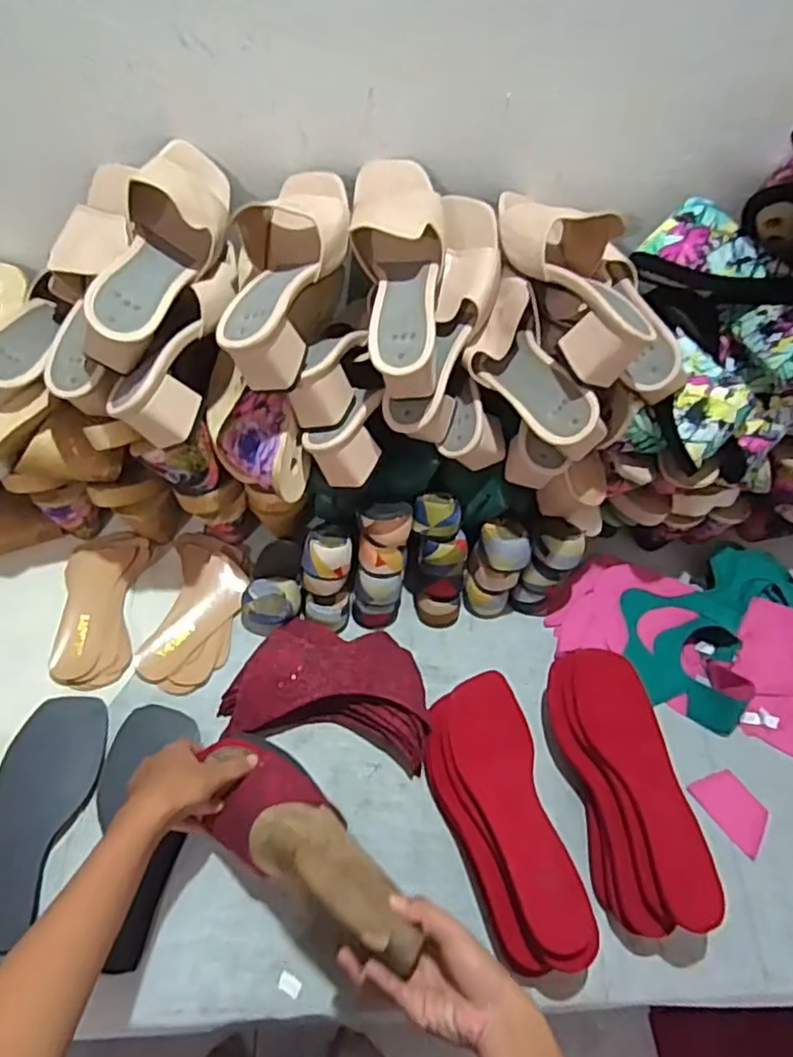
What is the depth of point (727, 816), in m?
0.664
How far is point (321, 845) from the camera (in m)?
0.497
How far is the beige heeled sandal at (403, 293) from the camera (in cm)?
60.9
